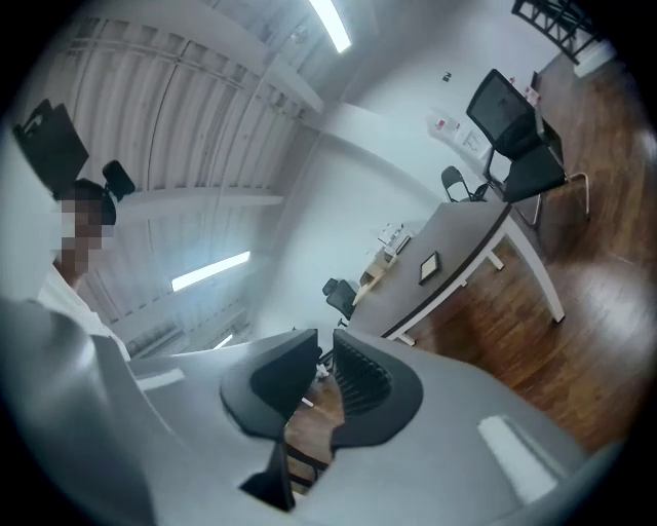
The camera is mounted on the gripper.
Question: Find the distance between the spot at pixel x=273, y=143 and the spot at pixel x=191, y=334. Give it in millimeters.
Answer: 3923 mm

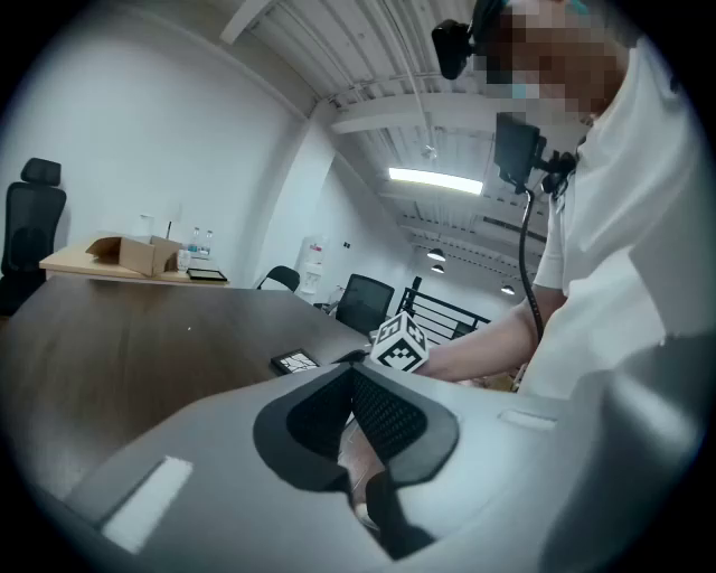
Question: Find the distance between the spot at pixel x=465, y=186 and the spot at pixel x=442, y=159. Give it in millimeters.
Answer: 686 mm

